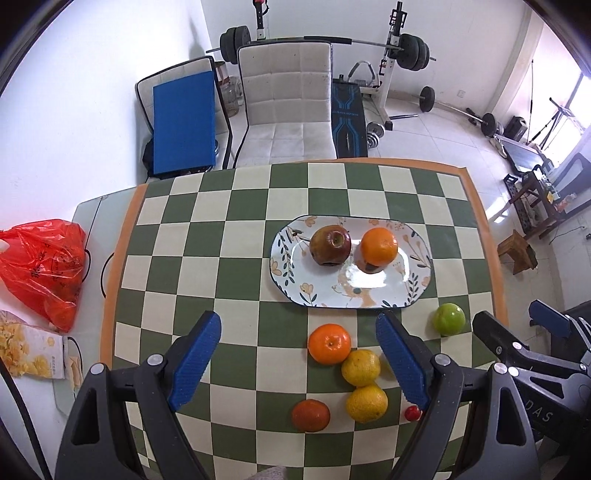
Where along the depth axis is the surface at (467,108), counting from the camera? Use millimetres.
1657mm
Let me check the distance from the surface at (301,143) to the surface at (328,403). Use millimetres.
939mm
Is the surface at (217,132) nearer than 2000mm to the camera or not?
yes
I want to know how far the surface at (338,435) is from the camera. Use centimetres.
27.2cm
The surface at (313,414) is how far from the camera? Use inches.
9.9in
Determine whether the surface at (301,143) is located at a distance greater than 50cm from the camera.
yes
